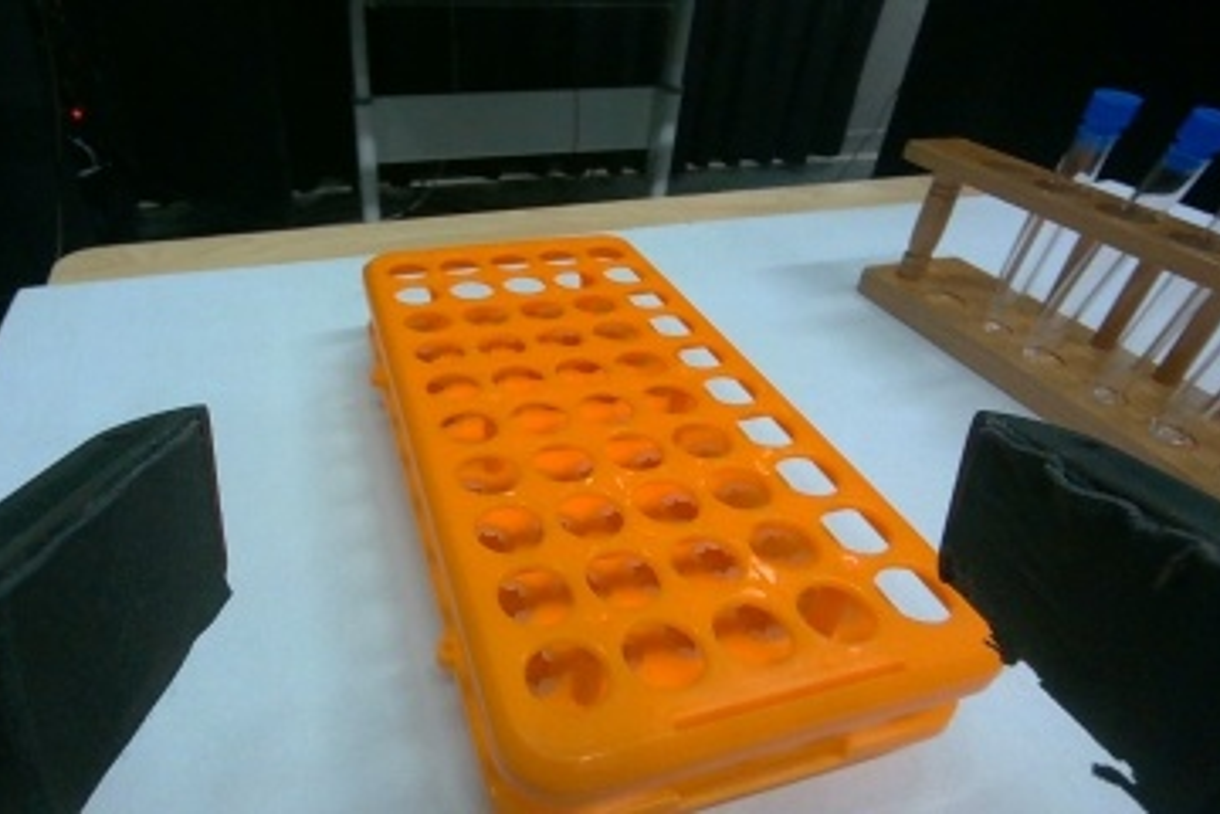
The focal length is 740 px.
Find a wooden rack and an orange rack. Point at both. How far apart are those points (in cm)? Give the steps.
Wooden rack: at (933, 289), depth ≈ 39.6 cm
Orange rack: at (713, 635), depth ≈ 16.6 cm
Offset in the image plane ≈ 21.6 cm
Depth offset = 39.6 − 16.6 = 23.0 cm
Straight-line distance = √(offset in the image plane² + depth offset²) = √(21.6² + 23.0²) = 31.6 cm
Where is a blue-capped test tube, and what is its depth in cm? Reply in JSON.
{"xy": [1113, 106], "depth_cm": 29.0}
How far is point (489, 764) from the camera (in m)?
0.164
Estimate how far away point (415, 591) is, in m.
0.236
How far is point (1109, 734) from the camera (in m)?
0.067
